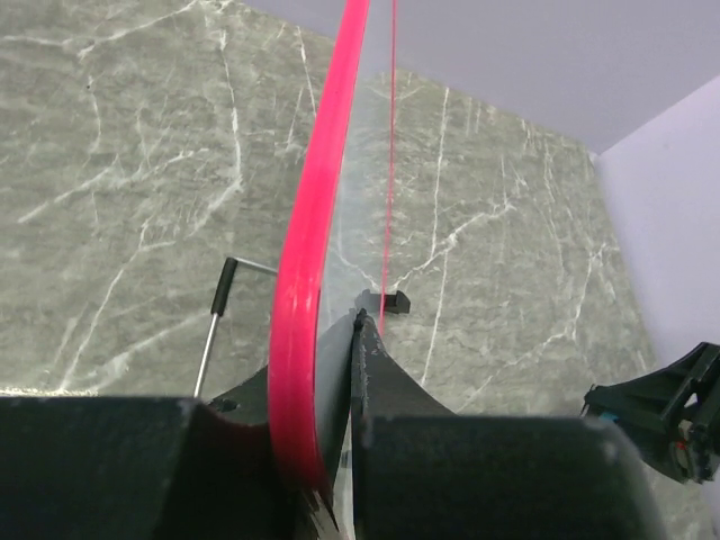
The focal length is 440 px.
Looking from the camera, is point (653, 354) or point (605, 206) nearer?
point (653, 354)

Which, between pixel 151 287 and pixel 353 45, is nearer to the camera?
pixel 353 45

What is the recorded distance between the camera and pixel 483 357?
0.493 meters

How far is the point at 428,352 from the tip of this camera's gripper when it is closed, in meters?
0.326

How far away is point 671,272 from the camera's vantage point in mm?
706

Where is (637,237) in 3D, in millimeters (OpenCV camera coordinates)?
(488, -61, 763)

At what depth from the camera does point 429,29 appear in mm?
583

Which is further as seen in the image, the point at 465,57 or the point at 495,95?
the point at 495,95

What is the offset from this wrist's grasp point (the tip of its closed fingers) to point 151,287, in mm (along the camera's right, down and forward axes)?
(-161, -6, 204)

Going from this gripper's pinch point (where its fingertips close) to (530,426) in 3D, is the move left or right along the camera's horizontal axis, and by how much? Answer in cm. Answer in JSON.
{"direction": "right", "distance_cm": 1.9}

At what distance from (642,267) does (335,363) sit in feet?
2.654

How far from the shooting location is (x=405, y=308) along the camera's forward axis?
0.457 m

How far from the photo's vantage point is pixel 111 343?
32.5 cm

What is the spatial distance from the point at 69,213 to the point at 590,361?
0.609 meters

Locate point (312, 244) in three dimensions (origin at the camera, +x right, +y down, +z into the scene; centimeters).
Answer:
(-0.7, -0.4, 6.8)

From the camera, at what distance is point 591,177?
2.556 feet

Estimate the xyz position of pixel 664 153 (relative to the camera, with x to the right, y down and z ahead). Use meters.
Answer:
(0.519, -0.203, 0.738)

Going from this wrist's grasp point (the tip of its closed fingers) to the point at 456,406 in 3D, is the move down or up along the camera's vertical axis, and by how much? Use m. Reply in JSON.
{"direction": "down", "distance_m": 0.119}

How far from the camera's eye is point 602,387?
44.5 cm

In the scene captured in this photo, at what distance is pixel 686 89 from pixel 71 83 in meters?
0.860

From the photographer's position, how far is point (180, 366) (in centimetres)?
34.1

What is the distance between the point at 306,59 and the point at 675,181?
62.4 cm

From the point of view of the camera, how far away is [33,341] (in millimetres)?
302

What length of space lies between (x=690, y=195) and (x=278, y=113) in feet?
2.148

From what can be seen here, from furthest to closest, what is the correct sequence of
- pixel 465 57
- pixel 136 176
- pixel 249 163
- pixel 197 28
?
pixel 465 57 > pixel 197 28 > pixel 249 163 > pixel 136 176

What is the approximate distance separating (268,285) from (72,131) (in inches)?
8.30

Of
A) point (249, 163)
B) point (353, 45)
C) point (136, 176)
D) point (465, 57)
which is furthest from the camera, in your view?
point (465, 57)
